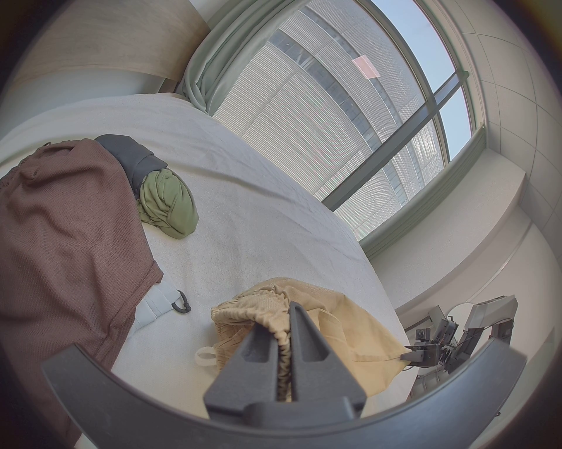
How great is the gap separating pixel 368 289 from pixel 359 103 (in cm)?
139.5

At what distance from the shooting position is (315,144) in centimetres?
117.8

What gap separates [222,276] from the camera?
23.6 cm

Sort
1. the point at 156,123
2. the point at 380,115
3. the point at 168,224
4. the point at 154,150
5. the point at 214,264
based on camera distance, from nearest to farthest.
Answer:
1. the point at 168,224
2. the point at 214,264
3. the point at 154,150
4. the point at 156,123
5. the point at 380,115

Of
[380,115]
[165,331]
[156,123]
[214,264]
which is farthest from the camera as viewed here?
[380,115]

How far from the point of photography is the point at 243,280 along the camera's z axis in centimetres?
25.8

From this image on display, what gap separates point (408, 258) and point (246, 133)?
225.3cm

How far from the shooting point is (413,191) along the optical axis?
148.0 centimetres

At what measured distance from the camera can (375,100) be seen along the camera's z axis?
0.942 meters

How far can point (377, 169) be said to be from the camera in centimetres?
123.1

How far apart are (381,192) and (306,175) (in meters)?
0.875

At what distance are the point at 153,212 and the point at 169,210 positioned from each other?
2.7 cm

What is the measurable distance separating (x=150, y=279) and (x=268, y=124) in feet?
4.055

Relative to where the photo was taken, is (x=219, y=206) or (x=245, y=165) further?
(x=245, y=165)

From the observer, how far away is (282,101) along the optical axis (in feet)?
3.060

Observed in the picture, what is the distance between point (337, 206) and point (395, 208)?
88.9cm

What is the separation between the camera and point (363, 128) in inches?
43.48

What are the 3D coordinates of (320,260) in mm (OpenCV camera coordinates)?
(142, 127, 518)

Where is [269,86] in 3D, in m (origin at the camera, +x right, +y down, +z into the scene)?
(-0.074, -0.988, 0.848)

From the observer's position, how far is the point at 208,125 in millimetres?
671

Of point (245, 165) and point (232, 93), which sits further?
point (232, 93)

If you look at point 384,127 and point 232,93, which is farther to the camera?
point 384,127

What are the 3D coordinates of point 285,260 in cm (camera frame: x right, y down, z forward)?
(1.5, 9.0, 38.4)
